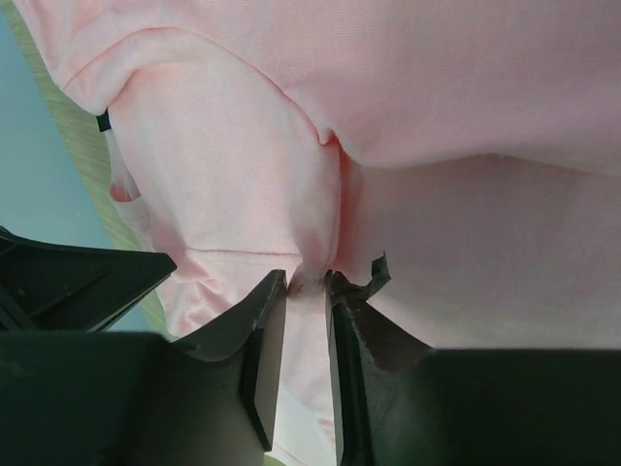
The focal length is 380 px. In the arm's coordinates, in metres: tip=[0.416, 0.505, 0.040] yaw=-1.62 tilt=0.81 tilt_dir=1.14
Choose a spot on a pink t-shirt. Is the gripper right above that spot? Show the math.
Pink t-shirt: at (307, 138)
Where the gripper would land: (315, 271)
Error right in the picture ≈ -0.006 m
Error up in the picture ≈ 0.054 m
Picture right, in the arm's axes = (cos(yaw), sin(yaw)) = (cos(-1.62), sin(-1.62)) = (-0.049, -0.999)
Picture up, in the arm's axes = (-sin(yaw), cos(yaw)) = (0.999, -0.049)
Move = error right × picture right + error up × picture up = -0.006 × (-0.049, -0.999) + 0.054 × (0.999, -0.049) = (0.054, 0.003) m
Goal = tip + move = (0.416, 0.505) + (0.054, 0.003) = (0.470, 0.508) m
Distance to move = √(0.054² + 0.003²) = 0.054 m
Lined up (within 0.02 m)? 0.054 ≥ 0.02, so no
